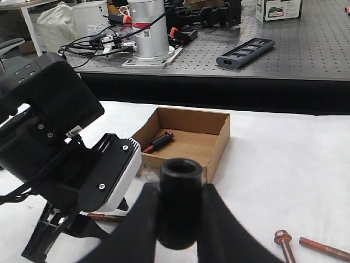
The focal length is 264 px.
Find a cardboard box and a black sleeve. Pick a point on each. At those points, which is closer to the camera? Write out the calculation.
Cardboard box: at (218, 143), depth ≈ 43.3 cm
Black sleeve: at (179, 185), depth ≈ 9.9 cm
Comparison: 9.9 < 43.3
Answer: black sleeve
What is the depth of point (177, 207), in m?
0.101
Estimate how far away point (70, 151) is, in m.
0.250
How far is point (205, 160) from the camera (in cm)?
45.5
